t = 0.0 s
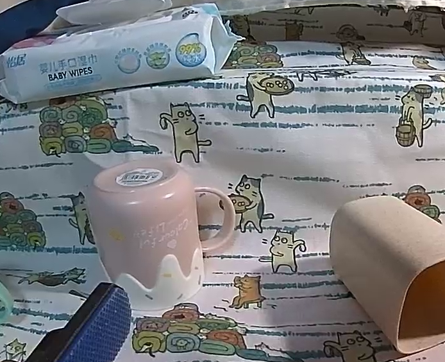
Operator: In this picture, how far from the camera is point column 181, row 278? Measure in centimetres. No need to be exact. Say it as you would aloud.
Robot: Twenty-eight centimetres.
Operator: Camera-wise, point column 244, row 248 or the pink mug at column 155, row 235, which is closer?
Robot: The pink mug at column 155, row 235.
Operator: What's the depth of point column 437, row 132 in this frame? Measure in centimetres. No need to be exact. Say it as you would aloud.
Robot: Thirty-one centimetres.
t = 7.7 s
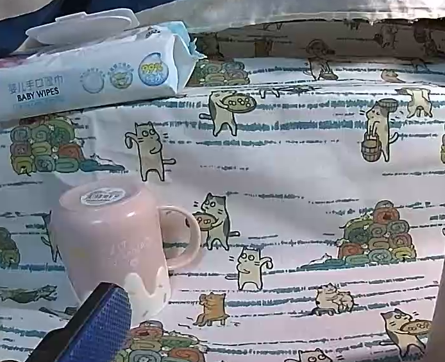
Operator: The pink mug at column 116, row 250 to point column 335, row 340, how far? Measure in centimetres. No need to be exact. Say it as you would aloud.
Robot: Sixteen centimetres.
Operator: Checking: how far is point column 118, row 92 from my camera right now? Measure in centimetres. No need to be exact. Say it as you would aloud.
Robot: Thirty-one centimetres.
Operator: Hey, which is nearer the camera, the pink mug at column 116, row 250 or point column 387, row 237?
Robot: The pink mug at column 116, row 250.
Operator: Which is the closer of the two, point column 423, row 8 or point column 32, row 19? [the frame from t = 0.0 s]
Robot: Point column 32, row 19.
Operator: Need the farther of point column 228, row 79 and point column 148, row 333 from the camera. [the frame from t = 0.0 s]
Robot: Point column 228, row 79.
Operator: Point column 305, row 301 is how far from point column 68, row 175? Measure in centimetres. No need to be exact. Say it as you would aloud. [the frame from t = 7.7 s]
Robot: Twenty-three centimetres.
